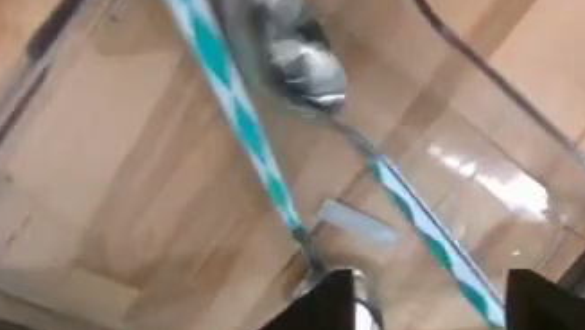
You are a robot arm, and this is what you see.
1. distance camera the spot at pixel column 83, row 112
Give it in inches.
About 8 inches.
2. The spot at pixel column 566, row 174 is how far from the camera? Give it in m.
About 0.27 meters.
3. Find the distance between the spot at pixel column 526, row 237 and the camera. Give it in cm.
About 28 centimeters.
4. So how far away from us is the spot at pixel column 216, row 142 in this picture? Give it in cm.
About 21 centimeters.
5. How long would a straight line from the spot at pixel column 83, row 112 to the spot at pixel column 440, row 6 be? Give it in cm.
About 13 centimeters.
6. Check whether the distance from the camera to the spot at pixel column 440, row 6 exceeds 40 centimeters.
No.
